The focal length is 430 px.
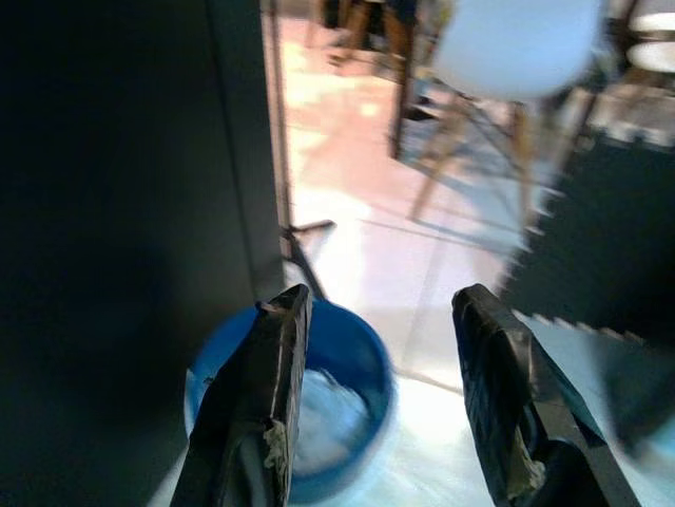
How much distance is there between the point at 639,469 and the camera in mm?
785

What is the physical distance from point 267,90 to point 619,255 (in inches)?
27.98

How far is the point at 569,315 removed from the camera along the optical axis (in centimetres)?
97.2

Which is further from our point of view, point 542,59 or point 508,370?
point 542,59

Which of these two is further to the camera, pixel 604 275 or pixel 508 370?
pixel 604 275

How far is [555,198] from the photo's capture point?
29.28 inches

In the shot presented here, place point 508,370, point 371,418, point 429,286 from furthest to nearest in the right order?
point 429,286 > point 371,418 > point 508,370

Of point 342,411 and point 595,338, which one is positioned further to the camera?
point 595,338

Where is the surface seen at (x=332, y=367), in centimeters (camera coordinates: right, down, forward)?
(-1.0, 21.6, 78.1)

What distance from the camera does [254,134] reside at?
2.487ft

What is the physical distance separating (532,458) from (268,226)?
2.793 feet

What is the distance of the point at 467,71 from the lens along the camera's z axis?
103.5cm

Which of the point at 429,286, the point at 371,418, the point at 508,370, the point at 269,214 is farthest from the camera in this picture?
the point at 429,286

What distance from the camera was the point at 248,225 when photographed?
81.4 cm

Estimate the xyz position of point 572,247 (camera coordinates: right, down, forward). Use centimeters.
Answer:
(44.3, 0.0, 81.2)

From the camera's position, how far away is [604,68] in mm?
1018

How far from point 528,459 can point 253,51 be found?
73.0 cm

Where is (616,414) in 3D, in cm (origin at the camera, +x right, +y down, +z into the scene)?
(54.1, 32.4, 83.3)

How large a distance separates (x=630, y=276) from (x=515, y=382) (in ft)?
3.02

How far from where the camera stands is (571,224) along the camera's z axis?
0.77m

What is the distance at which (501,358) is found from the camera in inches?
2.99

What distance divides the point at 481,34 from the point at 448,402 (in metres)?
0.81
